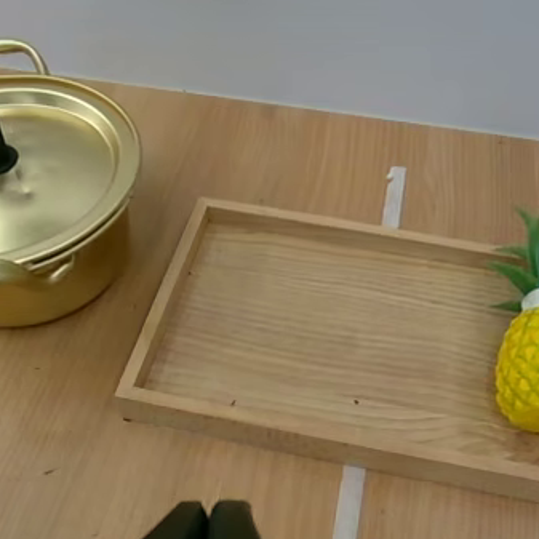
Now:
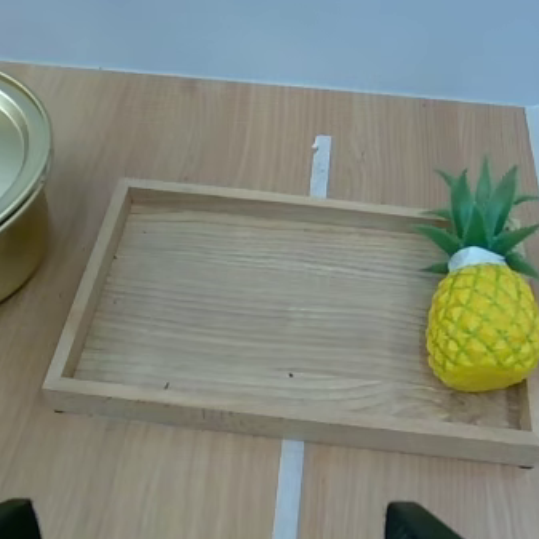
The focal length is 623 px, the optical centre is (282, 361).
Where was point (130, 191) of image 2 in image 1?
[208, 210]
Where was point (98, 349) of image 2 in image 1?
[168, 362]
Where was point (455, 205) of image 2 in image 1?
[532, 244]
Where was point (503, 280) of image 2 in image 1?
out of view
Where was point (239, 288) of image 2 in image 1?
[308, 312]
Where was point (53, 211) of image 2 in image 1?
[133, 226]
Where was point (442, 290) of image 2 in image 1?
[515, 328]
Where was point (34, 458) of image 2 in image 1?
[100, 463]
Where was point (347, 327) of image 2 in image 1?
[414, 358]
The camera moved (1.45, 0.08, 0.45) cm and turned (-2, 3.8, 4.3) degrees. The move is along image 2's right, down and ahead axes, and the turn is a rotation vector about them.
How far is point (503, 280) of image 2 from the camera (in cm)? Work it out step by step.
Same point in image 1: out of view, so can't triangulate
Depth by eye ~ 31.3 cm
